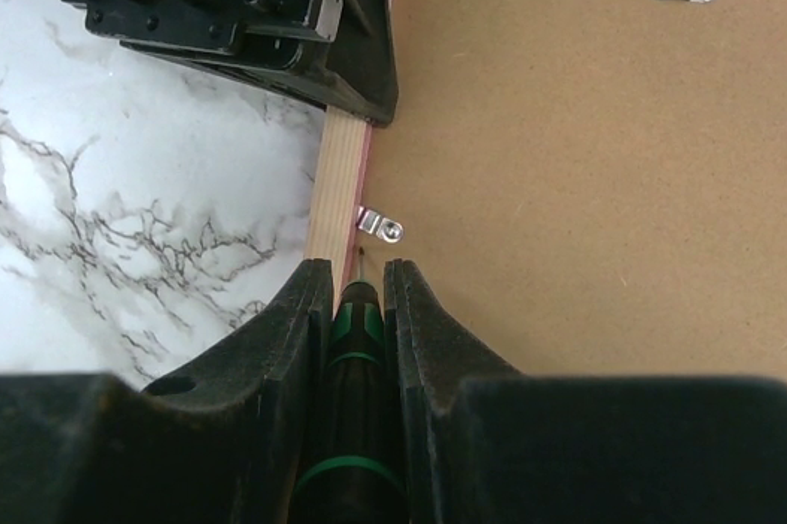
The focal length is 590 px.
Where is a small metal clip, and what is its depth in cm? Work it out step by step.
Position in the image: (378, 227)
Edges: (359, 217), (403, 236)
Apparent size = sqrt((403 - 359)^2 + (236 - 217)^2) = 48 px
Actual size ≈ 1.7 cm
Depth = focal length * actual size / apparent size = 590 * 1.7 / 48 = 20.9 cm
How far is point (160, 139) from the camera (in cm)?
23.9
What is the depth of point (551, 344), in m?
0.199
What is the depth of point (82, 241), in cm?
24.0
